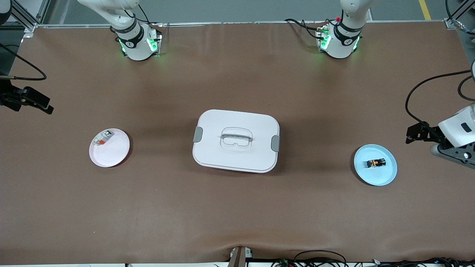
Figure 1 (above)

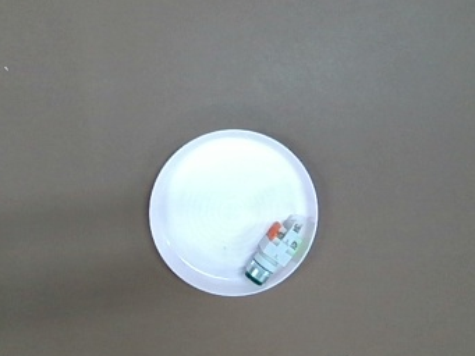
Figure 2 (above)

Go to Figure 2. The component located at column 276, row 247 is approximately 1.6in in width.
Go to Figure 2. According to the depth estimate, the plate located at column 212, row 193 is 23.7in from the camera.
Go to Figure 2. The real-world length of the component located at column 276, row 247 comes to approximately 3.4in.
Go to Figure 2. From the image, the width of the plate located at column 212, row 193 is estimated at 7.3in.
